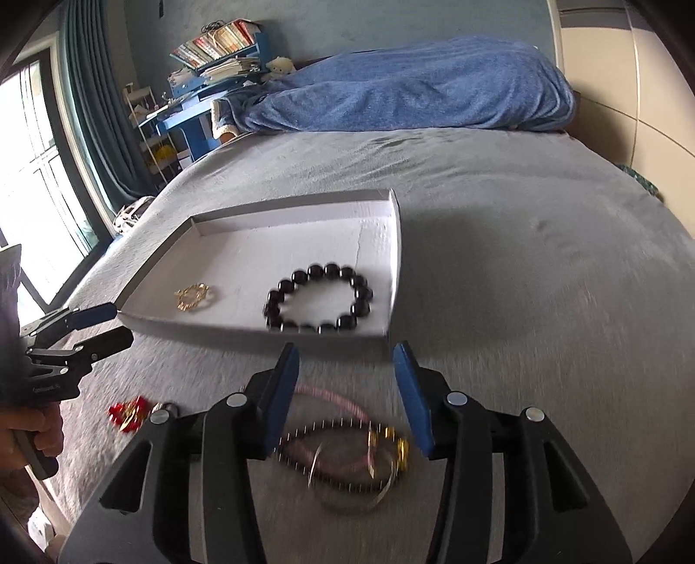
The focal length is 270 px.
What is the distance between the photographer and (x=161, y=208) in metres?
0.52

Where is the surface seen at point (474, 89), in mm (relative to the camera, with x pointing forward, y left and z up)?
(623, -427, 641)

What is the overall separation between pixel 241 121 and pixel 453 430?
1.14 metres

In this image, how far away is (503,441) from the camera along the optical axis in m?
0.06

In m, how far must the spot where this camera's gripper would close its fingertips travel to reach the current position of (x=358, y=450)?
0.06

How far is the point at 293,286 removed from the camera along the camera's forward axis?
23.1 cm

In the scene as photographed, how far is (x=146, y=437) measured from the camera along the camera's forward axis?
5.3 cm

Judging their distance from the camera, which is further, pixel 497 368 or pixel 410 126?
pixel 410 126

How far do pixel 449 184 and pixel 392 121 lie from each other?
56.2cm

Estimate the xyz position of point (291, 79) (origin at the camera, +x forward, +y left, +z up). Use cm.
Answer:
(99.7, 25.6, 99.4)

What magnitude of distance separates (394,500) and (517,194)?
0.40m

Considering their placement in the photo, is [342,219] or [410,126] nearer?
[342,219]

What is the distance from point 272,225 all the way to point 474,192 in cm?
28.3

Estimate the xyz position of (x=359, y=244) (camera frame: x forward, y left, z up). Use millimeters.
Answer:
(270, -15, 40)

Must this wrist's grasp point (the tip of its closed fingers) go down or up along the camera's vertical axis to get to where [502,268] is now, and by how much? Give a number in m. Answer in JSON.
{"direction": "up", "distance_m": 0.051}

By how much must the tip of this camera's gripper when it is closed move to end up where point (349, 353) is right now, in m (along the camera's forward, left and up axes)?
(0.036, -0.003, -0.007)

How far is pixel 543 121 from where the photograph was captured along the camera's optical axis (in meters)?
0.57

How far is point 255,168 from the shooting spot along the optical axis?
0.59 metres

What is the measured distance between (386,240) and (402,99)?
746 mm

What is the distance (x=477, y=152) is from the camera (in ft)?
1.54

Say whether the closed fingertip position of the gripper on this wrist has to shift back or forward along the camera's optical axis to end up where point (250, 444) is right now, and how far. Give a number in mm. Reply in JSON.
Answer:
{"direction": "back", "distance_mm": 68}

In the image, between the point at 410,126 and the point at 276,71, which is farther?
the point at 276,71

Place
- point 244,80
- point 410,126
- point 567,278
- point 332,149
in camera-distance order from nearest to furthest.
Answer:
point 567,278 → point 332,149 → point 410,126 → point 244,80

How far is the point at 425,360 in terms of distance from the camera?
168mm

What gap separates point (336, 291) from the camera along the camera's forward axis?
22.5cm

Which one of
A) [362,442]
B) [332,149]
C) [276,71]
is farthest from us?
[276,71]

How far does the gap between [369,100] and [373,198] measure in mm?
710
